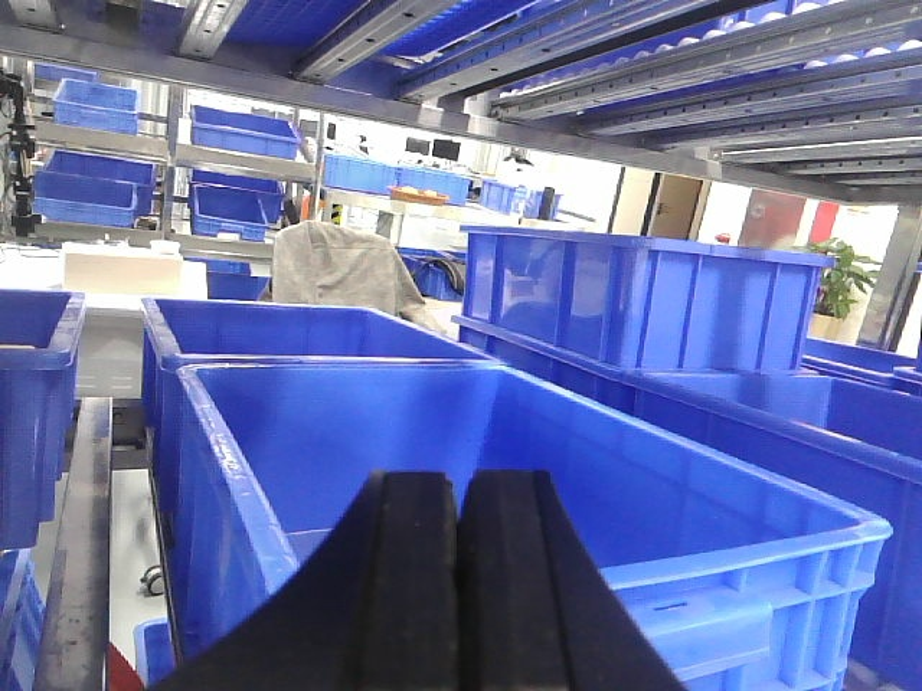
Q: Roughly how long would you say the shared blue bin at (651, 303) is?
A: Around 48.1 cm long.
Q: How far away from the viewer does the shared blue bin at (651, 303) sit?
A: 84.3 cm from the camera.
